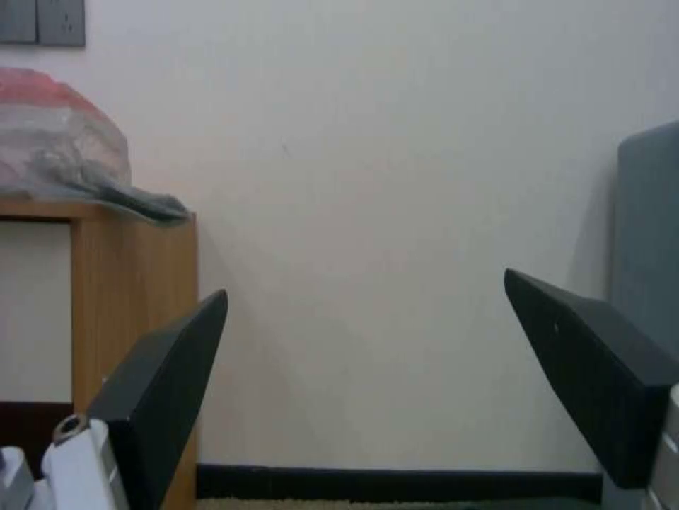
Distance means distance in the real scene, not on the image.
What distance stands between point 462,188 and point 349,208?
0.745ft

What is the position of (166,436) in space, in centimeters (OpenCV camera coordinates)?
(-4.5, 3.5, 8.9)

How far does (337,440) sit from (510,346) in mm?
382

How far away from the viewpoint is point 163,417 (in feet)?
0.29

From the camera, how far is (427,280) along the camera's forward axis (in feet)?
2.27

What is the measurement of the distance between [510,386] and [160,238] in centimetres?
68.6

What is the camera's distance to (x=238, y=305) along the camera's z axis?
0.70m

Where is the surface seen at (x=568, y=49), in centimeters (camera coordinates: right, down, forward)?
(45.0, -30.5, 67.0)

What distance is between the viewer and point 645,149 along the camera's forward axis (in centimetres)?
58.5

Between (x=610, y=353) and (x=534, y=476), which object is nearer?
(x=610, y=353)

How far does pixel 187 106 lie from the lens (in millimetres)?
683

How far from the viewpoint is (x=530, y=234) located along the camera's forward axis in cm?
68.8

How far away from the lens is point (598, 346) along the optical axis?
0.281 feet

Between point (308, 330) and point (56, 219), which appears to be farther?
point (308, 330)

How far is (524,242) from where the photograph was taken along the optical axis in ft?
2.26

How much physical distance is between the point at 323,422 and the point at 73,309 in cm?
47.4

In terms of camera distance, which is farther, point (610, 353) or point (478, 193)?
point (478, 193)
